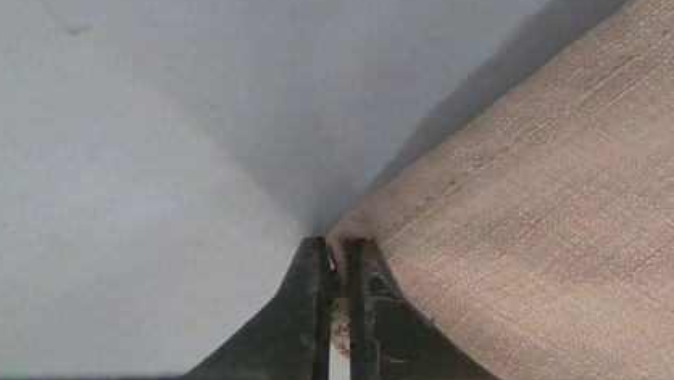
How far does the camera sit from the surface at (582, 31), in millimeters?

Maybe 126 mm.

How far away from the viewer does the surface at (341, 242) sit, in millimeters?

About 148 mm from the camera.

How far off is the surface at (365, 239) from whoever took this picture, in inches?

It's 6.0 in away.

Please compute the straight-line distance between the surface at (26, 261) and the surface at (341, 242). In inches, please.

Somewhere around 2.8 in.

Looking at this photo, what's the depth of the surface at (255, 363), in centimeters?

Around 8.2 cm.

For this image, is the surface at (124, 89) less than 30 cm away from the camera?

yes

